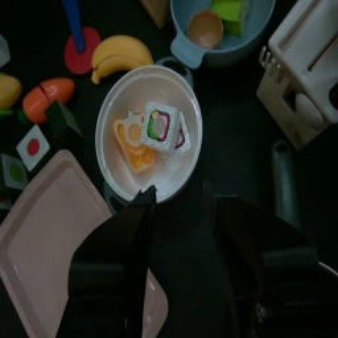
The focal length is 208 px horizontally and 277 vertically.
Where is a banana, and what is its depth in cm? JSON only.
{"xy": [119, 56], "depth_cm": 31.4}
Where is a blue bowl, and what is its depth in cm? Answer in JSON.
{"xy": [243, 46], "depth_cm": 23.2}
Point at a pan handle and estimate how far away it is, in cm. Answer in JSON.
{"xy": [284, 172], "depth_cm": 22.5}
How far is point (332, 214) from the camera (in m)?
0.24
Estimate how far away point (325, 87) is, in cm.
17.6
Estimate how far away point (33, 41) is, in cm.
38.8
